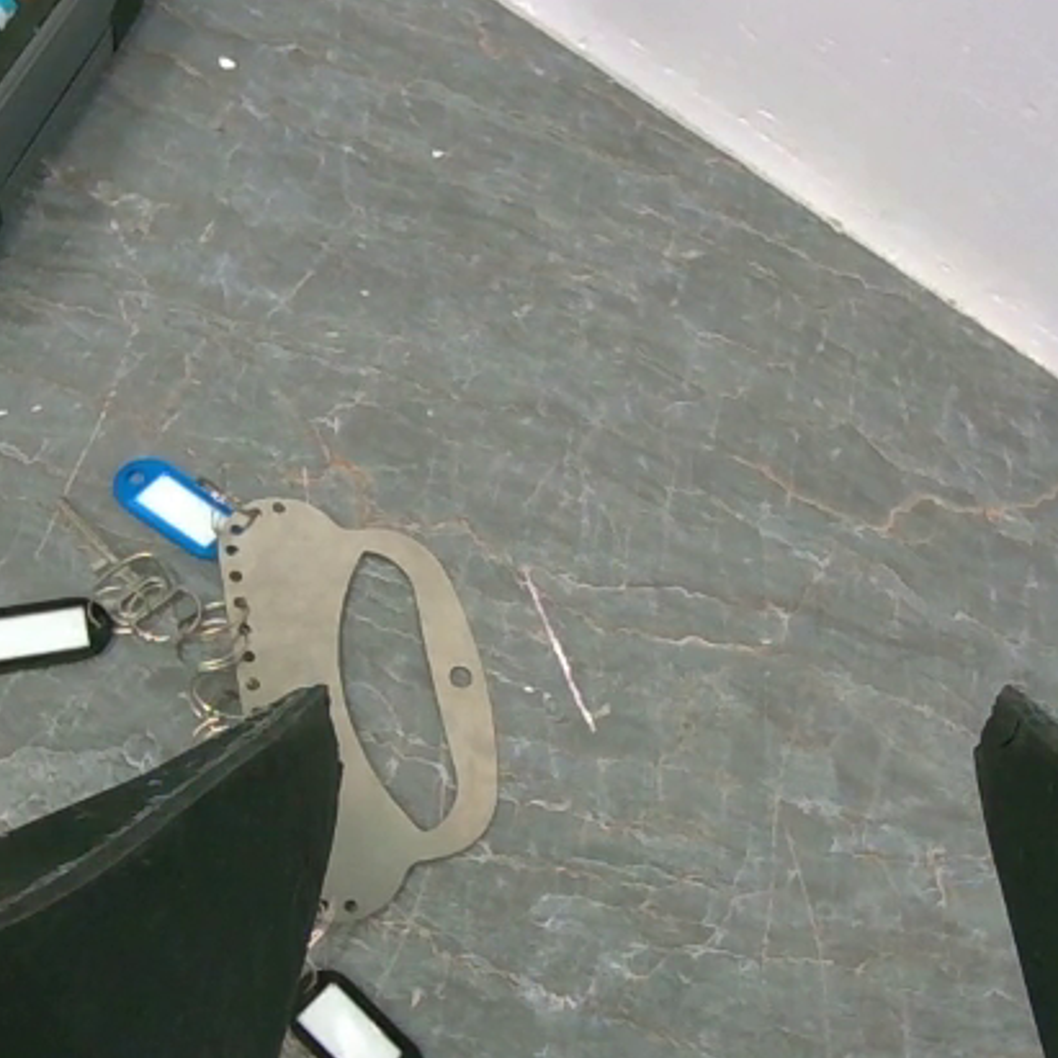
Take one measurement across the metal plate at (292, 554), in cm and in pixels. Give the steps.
Real size: about 13.7 cm
Opposite edges: (291, 499), (433, 858)
Size in the image = sqrt((433 - 291)^2 + (858 - 499)^2) = 386 px
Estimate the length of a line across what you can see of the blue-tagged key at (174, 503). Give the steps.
Real size: about 4.0 cm
Opposite edges: (122, 469), (217, 532)
Size in the image = sqrt((217 - 122)^2 + (532 - 469)^2) = 114 px
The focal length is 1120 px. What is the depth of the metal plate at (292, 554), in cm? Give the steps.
Depth = focal length * real size / size in the image = 1120 * 13.7 / 386 = 39.8 cm
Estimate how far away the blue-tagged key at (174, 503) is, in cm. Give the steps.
Depth = focal length * real size / size in the image = 1120 * 4.0 / 114 = 39.3 cm
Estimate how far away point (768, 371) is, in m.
0.525
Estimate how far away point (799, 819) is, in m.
0.418
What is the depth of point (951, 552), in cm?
51.3
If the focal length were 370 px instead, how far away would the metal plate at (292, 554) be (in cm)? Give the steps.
Depth = focal length * real size / size in the image = 370 * 13.7 / 386 = 13.1 cm
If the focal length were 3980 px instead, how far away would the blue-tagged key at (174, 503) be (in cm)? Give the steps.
Depth = focal length * real size / size in the image = 3980 * 4.0 / 114 = 139.6 cm
